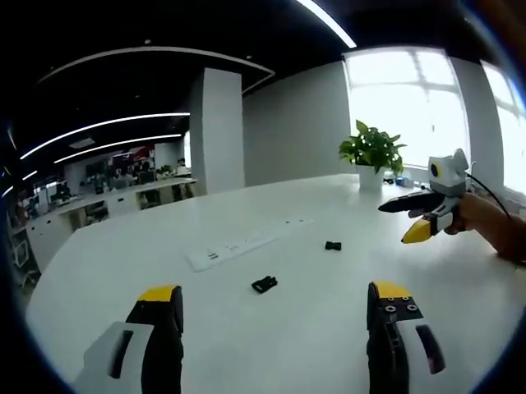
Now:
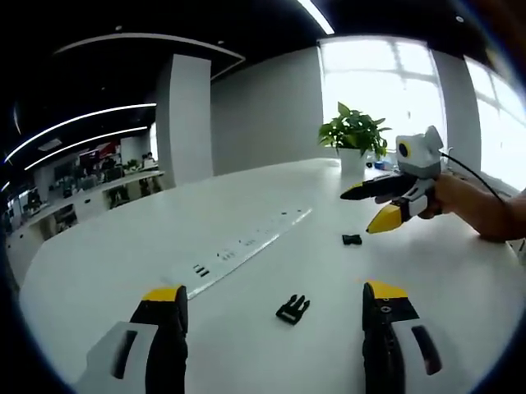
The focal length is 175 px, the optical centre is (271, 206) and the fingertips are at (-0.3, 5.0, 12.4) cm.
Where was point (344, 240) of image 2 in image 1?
[327, 246]
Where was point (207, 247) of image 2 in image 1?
[217, 247]
